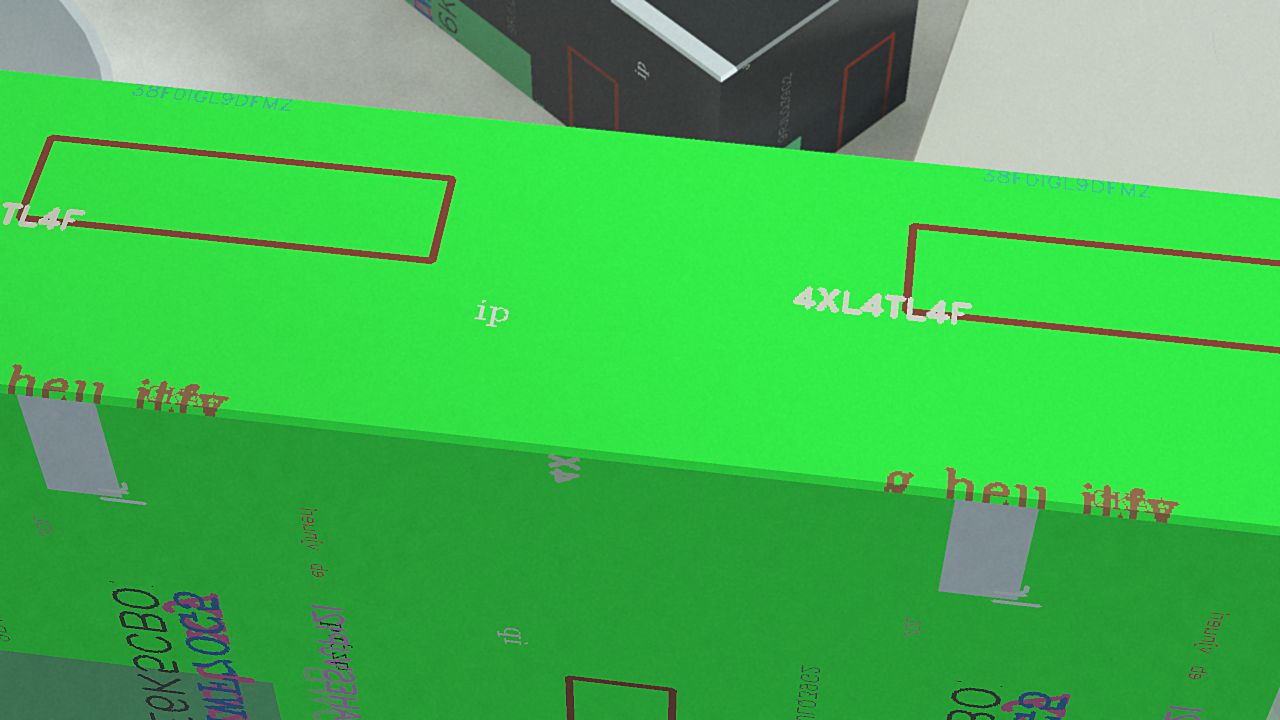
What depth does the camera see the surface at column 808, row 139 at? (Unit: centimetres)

67.3

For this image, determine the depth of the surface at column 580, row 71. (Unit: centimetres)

67.2

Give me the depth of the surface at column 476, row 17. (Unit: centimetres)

70.0

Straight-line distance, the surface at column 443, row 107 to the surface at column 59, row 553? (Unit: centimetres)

38.7

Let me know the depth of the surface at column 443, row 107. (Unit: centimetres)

70.2

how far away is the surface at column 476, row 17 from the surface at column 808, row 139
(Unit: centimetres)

10.6

